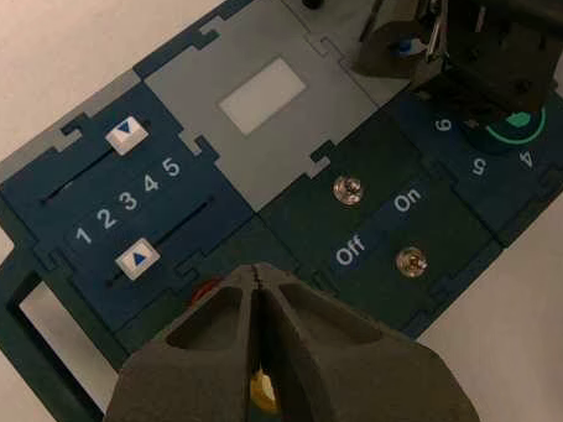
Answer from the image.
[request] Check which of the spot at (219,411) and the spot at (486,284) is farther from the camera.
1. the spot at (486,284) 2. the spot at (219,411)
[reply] 1
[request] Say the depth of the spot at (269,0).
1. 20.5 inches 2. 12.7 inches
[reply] 2
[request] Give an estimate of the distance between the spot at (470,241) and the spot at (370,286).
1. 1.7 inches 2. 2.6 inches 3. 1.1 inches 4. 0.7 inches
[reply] 2
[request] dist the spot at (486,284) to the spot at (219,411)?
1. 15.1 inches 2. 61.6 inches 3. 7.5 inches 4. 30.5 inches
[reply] 1
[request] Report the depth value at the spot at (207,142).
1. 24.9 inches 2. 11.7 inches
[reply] 2
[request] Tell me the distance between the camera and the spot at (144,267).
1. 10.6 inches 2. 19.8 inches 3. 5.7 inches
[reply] 1
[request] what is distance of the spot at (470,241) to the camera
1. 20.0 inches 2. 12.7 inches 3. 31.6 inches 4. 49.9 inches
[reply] 2
